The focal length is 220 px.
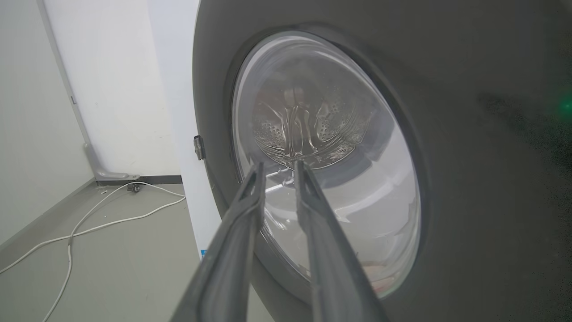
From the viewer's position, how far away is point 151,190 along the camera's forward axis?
1130mm

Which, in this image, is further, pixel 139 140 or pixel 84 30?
pixel 139 140

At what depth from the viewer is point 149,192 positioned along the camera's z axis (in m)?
1.11

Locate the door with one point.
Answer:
(469, 179)

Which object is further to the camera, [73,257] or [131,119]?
[131,119]

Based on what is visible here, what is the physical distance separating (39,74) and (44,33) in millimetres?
169

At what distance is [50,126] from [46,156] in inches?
4.91

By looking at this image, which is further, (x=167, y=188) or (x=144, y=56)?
(x=167, y=188)

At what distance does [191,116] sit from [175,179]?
0.87m

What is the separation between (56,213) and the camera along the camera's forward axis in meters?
0.95

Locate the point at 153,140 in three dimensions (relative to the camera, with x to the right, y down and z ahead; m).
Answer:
(-0.648, -0.074, 1.081)

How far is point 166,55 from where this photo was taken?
0.39m

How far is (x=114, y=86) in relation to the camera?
95.9 centimetres

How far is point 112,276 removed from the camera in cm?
68.3

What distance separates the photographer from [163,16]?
1.182 ft

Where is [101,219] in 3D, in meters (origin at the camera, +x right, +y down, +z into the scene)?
(-0.787, 0.277, 0.927)

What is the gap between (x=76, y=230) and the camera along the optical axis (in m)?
0.86

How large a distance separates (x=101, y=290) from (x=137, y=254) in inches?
5.55
